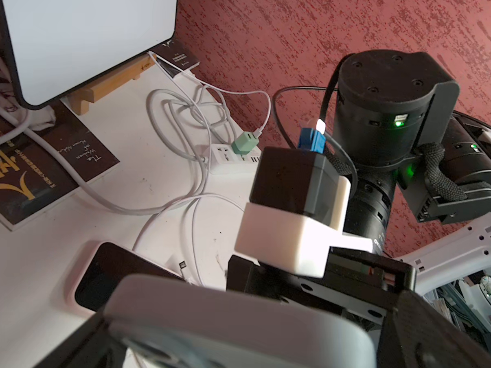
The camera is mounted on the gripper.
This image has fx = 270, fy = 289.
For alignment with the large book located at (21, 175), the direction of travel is left.
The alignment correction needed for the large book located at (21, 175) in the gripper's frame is 10.6 in left and 2.9 in down.
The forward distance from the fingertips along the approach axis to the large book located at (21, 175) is 7.8 in.
